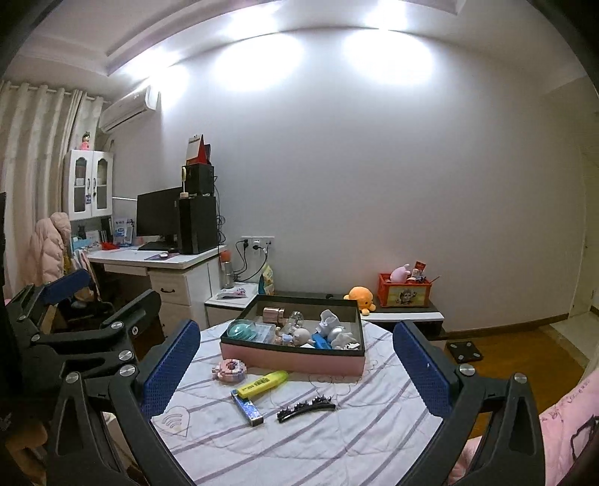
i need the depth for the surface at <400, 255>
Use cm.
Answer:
About 144.7 cm.
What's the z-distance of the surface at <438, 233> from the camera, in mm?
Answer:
Somewhere near 1363 mm.
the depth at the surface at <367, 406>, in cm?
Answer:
It's about 29.3 cm away.
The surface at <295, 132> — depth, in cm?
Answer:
It's 140.0 cm away.
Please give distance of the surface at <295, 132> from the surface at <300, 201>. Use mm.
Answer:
Approximately 489 mm.
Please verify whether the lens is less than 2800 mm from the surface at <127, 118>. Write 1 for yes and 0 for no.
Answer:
1
